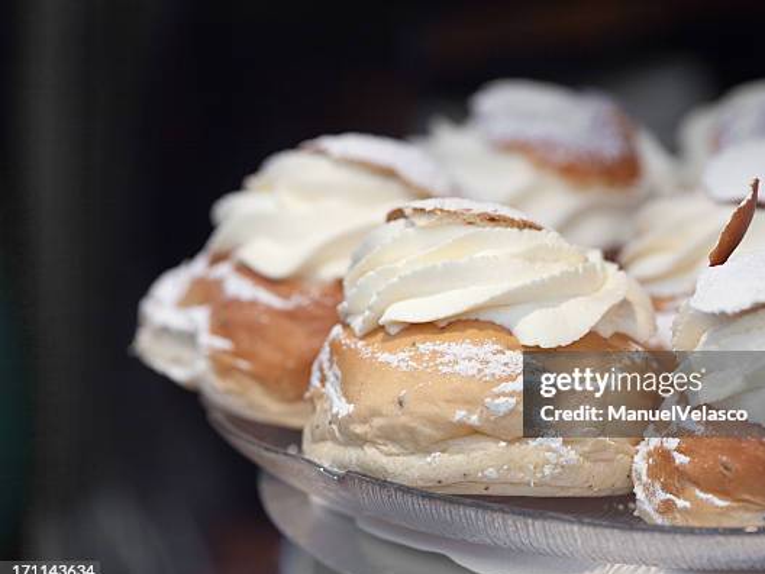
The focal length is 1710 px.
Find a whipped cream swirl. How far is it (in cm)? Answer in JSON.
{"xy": [488, 281], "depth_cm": 45.0}
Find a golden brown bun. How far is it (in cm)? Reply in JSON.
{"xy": [451, 413], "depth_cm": 43.2}
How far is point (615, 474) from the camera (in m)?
0.45
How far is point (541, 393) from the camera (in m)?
0.44
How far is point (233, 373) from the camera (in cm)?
53.2
